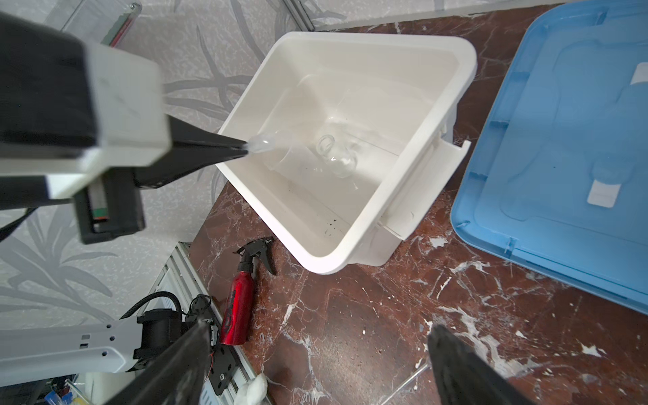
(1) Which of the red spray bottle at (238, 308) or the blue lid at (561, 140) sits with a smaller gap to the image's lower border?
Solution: the red spray bottle
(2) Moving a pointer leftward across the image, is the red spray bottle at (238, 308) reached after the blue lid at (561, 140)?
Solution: yes
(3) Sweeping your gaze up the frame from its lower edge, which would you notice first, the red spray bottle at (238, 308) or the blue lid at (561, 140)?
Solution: the red spray bottle
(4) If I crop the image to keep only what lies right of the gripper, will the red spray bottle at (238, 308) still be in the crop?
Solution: no
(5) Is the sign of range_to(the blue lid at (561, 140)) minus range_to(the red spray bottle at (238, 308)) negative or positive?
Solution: negative
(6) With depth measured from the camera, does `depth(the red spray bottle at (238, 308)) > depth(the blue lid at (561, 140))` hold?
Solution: yes
